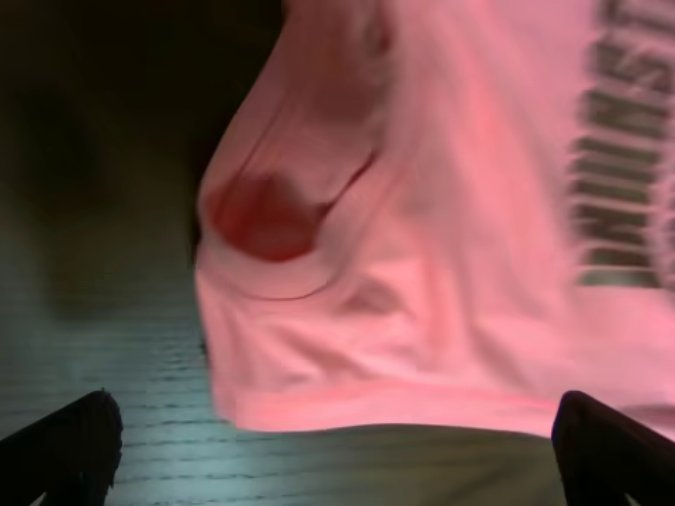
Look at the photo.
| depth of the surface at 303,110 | 16.4 cm |
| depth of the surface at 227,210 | 16.0 cm |
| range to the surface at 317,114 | 16.5 cm |
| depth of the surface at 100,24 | 13.8 cm |
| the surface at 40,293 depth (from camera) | 14.4 cm |
